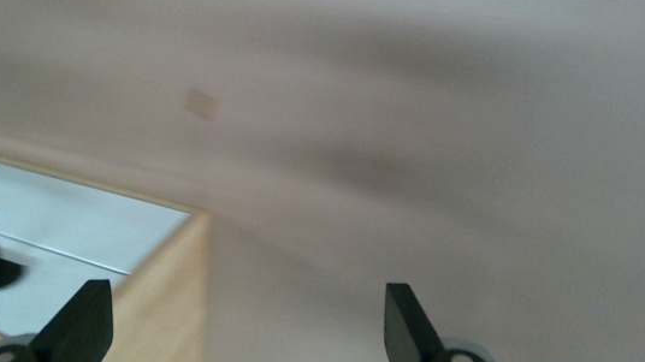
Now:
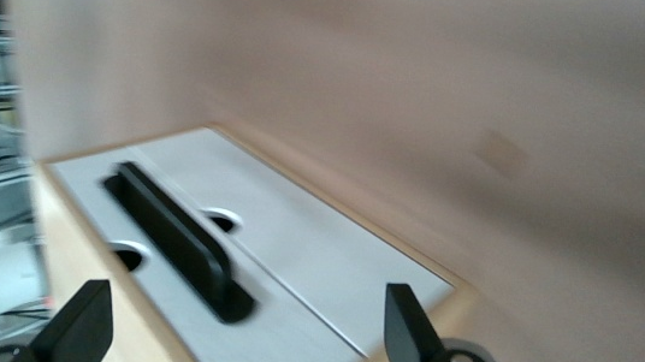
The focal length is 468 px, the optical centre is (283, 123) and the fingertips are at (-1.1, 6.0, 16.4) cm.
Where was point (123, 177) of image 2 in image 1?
out of view
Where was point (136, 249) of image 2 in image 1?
out of view
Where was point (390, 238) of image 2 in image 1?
[134, 194]
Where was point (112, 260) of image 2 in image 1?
out of view
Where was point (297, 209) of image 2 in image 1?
[48, 193]
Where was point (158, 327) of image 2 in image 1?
out of view
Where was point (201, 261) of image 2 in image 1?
out of view
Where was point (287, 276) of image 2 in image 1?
[49, 242]
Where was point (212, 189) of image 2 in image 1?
out of view
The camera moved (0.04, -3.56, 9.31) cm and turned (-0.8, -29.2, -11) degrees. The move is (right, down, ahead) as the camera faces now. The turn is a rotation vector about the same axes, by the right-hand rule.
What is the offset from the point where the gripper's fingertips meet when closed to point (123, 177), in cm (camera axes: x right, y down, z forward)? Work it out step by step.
Same point in image 1: out of view, so can't triangulate
Estimated depth ≈ 39.9 cm
Right of the camera = (x - centre x) * depth / focal length = (123 - 283) * 39.9 / 468 = -13.6 cm
Down from the camera = (y - centre y) * depth / focal length = (177 - 123) * 39.9 / 468 = 4.6 cm
From the fingertips = (right, down, depth) - fingertips = (-13.6, 4.6, 39.9) - (-1.1, 6.0, 16.4) = (-12.5, -1.4, 23.5) cm
Is that point where the fingertips would close? no
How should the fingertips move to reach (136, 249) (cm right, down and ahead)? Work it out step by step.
Same point in image 1: out of view, so can't triangulate
Estimated depth ≈ 34.8 cm
Right of the camera = (x - centre x) * depth / focal length = (136 - 283) * 34.8 / 468 = -10.9 cm
Down from the camera = (y - centre y) * depth / focal length = (249 - 123) * 34.8 / 468 = 9.4 cm
From the fingertips = (right, down, depth) - fingertips = (-10.9, 9.4, 34.8) - (-1.1, 6.0, 16.4) = (-9.8, 3.4, 18.4) cm
Is that point where the fingertips would close? no
